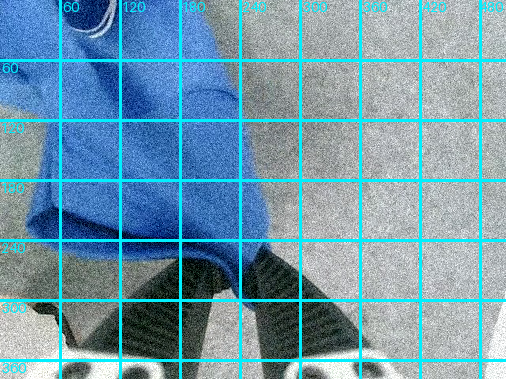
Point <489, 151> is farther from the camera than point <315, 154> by 8 centimeters.
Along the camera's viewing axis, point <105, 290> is 25 centimeters out.
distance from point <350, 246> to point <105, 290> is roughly 21 centimeters
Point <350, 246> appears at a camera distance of 32 centimeters.
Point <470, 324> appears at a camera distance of 40 centimeters.
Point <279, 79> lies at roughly 28 centimeters from the camera.
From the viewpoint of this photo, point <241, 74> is 26 centimeters away.
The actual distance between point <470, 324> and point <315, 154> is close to 28 centimeters.
